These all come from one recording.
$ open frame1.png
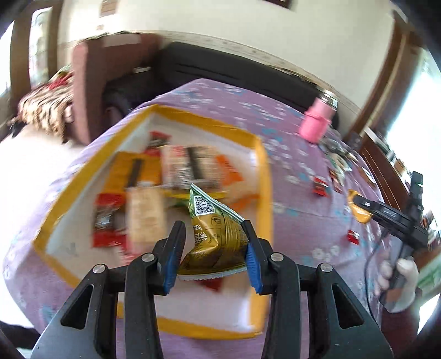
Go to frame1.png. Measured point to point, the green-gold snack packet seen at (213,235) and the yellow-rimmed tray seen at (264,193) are 14.5 centimeters apart.
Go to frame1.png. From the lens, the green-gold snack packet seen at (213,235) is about 10.0 centimeters away.
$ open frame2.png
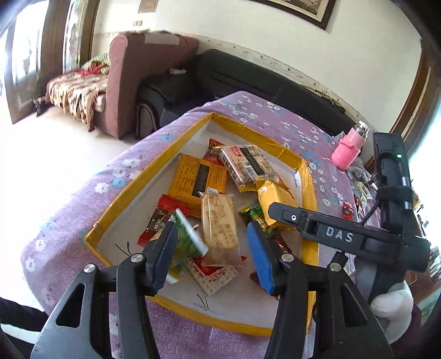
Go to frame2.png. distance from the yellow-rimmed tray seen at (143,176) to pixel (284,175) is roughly 26.3 centimeters
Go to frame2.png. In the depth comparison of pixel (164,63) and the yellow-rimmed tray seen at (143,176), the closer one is the yellow-rimmed tray seen at (143,176).
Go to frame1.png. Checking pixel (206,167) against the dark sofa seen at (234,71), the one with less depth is pixel (206,167).
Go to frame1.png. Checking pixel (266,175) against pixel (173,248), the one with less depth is pixel (173,248).
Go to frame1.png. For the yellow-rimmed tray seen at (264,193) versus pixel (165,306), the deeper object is the yellow-rimmed tray seen at (264,193).
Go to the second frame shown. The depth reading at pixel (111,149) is 122.5 centimeters.
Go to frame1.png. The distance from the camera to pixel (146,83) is 117.2 centimeters.
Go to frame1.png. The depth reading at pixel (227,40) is 122.8 centimeters.
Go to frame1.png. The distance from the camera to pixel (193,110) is 37.8 centimeters.
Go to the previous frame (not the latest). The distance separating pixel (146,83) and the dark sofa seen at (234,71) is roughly 76.9 centimeters.
